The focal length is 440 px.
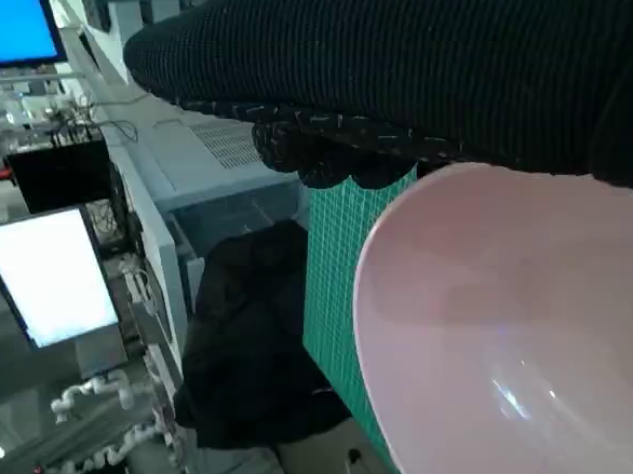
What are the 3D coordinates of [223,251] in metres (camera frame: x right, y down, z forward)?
(-0.299, 0.045, 1.402)

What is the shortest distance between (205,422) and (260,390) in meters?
0.187

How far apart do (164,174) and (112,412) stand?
11.519ft

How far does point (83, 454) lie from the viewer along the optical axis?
167.82 inches

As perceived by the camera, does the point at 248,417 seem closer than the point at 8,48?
No

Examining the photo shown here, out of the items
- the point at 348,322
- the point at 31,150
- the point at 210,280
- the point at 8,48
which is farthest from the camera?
the point at 31,150

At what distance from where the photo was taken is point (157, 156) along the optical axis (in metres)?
1.927

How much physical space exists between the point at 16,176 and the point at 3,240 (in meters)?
0.308

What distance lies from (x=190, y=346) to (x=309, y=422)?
23.05 inches

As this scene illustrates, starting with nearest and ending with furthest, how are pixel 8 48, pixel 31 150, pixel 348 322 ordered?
pixel 348 322, pixel 8 48, pixel 31 150

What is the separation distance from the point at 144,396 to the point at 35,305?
8.660 feet

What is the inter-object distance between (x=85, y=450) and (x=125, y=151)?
146.86 inches

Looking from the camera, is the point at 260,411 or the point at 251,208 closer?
the point at 260,411

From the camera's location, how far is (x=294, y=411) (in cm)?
148.5

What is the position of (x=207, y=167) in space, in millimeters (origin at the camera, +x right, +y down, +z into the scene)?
(-473, -302, 1899)

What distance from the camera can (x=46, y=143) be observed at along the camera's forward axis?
6.165 feet

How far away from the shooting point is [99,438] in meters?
4.311

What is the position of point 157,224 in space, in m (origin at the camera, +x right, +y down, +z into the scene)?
(-0.528, -0.043, 1.447)

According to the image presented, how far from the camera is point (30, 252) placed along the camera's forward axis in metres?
1.720

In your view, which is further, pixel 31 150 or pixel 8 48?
pixel 31 150

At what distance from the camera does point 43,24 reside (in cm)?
97.0

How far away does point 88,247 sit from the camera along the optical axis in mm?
1821

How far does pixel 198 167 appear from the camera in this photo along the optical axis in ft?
6.199
